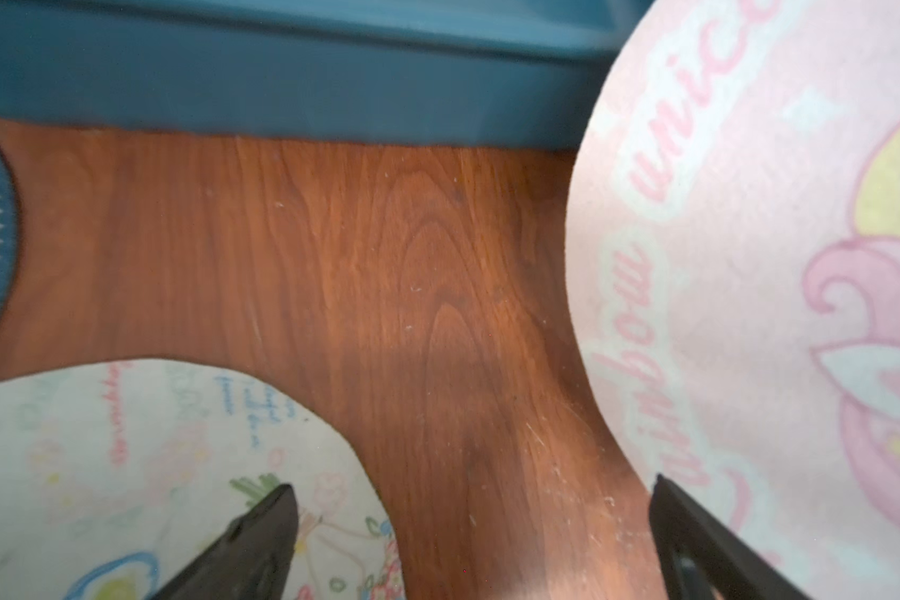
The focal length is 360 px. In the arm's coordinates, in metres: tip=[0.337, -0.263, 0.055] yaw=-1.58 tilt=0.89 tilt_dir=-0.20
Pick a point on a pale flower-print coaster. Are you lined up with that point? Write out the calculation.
Pale flower-print coaster: pixel (124, 456)
Where the gripper would land if lowered straight down: (454, 480)
Offset right in the picture ~ -0.103 m
Offset up in the picture ~ 0.008 m
Picture right, in the arm's axes = (cos(yaw), sin(yaw)) = (cos(-1.58), sin(-1.58)) = (-0.009, -1.000)
Picture up, in the arm's axes = (-sin(yaw), cos(yaw)) = (1.000, -0.009)
Move = offset right * picture right + offset up * picture up = -0.103 * (-0.009, -1.000) + 0.008 * (1.000, -0.009) = (0.009, 0.103) m
New position = tip + move = (0.337, -0.263) + (0.009, 0.103) = (0.346, -0.160) m
Distance to move = sqrt(0.009**2 + 0.103**2) = 0.103 m
Lined up (within 0.02 m)? 0.103 >= 0.02, so no
